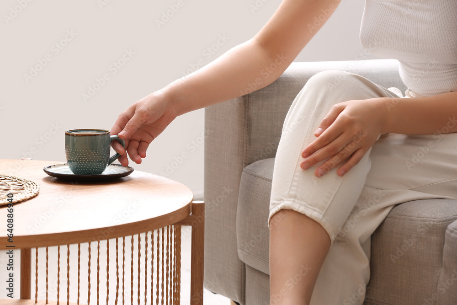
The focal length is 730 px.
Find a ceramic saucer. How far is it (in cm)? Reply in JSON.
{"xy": [103, 176], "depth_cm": 121.2}
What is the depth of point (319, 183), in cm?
112.9
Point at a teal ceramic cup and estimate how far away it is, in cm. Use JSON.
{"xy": [89, 150], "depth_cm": 119.7}
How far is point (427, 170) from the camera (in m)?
1.223
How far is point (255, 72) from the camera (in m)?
1.441
